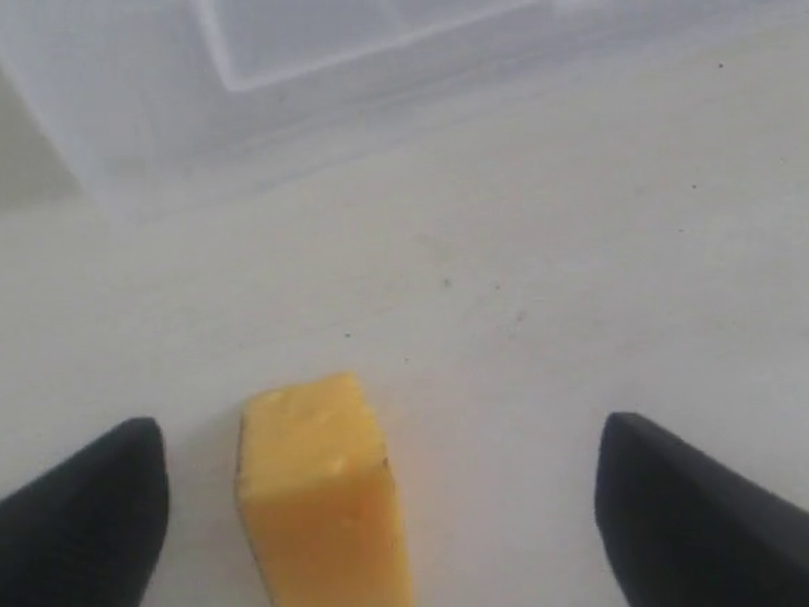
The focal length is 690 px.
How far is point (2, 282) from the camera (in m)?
0.259
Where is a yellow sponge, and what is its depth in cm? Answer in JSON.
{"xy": [320, 507], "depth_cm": 15.2}
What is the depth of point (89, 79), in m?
0.332
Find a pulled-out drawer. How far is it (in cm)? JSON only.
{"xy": [332, 65], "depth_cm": 28.0}
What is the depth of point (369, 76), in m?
0.286
